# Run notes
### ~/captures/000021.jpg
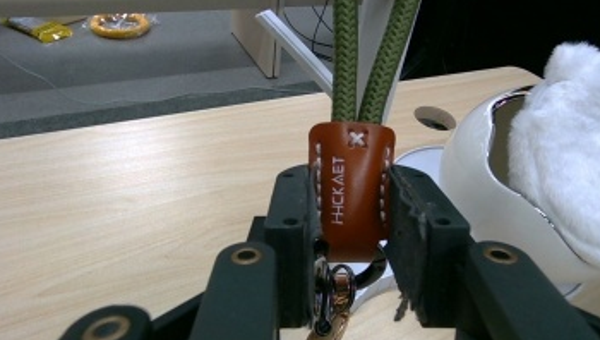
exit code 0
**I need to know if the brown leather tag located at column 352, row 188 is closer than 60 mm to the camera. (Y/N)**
N.

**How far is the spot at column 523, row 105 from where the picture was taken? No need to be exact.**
214 mm.

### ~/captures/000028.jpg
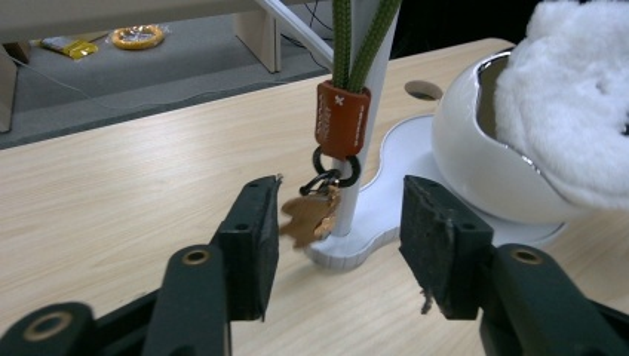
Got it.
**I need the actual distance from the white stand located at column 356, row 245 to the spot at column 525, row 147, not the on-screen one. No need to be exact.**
123 mm.

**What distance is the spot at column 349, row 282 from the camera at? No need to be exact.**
225 mm.

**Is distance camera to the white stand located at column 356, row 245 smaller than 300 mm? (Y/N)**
Y.

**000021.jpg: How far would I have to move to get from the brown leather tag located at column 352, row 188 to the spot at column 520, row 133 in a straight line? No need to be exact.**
148 mm.

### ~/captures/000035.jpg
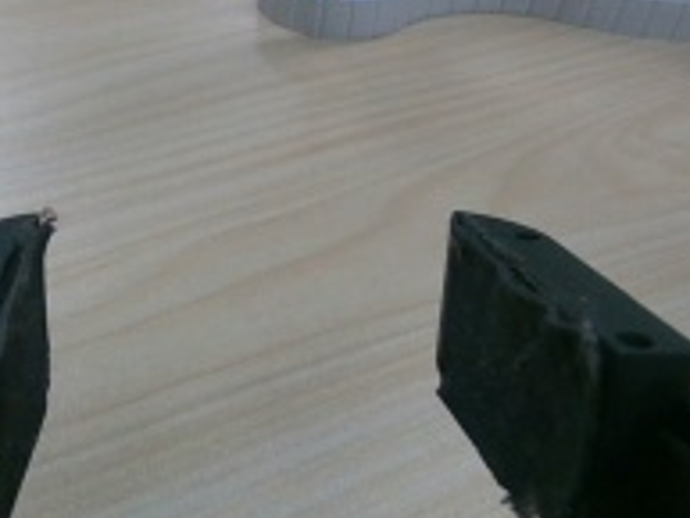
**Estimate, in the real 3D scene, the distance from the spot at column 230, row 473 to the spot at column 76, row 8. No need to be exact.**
204 mm.

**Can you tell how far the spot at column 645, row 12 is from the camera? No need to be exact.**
305 mm.

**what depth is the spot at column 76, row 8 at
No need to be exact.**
276 mm.

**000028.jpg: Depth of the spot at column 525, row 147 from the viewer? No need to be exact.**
188 mm.

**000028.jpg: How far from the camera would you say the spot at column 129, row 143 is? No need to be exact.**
314 mm.

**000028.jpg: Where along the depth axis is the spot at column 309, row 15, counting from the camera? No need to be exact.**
1785 mm.

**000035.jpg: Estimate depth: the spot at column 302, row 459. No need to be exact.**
152 mm.

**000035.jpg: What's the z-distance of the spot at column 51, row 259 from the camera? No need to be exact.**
179 mm.

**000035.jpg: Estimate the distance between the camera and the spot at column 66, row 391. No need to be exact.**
153 mm.

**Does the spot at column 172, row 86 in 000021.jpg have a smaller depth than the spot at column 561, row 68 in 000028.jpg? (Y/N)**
N.

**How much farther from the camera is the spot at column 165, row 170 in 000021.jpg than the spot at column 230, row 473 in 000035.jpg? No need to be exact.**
169 mm.

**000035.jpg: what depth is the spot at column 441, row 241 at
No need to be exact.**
206 mm.

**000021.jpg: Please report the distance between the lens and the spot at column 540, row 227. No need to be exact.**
194 mm.

